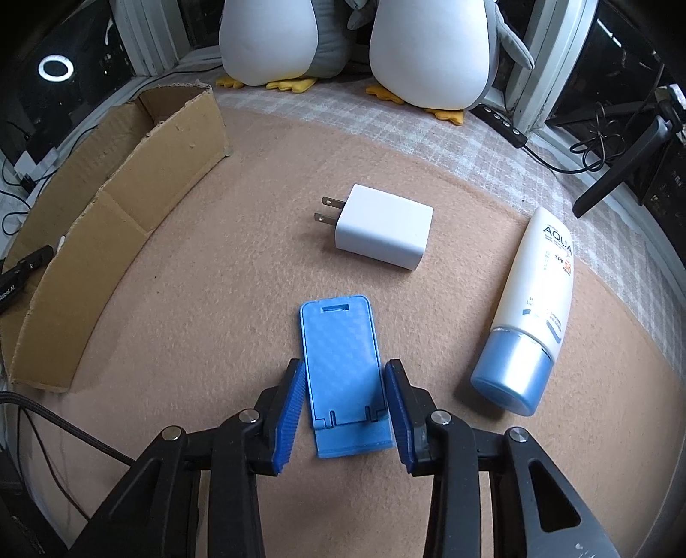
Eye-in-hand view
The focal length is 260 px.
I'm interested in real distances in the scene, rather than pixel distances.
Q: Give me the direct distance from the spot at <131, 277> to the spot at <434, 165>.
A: Measured point to point, the spot at <131, 277> and the spot at <434, 165> are 24.1 centimetres apart.
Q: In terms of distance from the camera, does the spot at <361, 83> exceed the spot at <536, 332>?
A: Yes
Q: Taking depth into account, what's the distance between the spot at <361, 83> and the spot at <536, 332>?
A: Measured point to point, the spot at <361, 83> and the spot at <536, 332> are 30.4 centimetres apart.
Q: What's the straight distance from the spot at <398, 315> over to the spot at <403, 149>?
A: The straight-line distance between the spot at <398, 315> and the spot at <403, 149> is 13.9 centimetres.
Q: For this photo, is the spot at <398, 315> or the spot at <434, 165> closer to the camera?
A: When the spot at <398, 315> and the spot at <434, 165> are compared by distance to the camera, the closer is the spot at <398, 315>.
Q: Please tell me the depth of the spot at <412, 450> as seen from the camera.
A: The camera sees the spot at <412, 450> at a depth of 6.3 centimetres.
